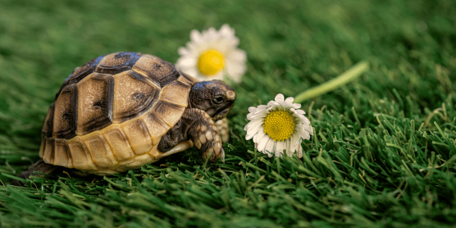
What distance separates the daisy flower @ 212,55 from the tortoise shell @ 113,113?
1.9 inches
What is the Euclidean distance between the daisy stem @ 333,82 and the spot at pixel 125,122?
2.6 inches
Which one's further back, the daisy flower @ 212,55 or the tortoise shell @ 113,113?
the daisy flower
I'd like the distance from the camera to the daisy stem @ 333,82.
4.3 inches
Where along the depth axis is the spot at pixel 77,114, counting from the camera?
3.3 inches
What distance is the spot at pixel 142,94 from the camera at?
3.3 inches
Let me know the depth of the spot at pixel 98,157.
3.3 inches
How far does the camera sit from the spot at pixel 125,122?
3.2 inches
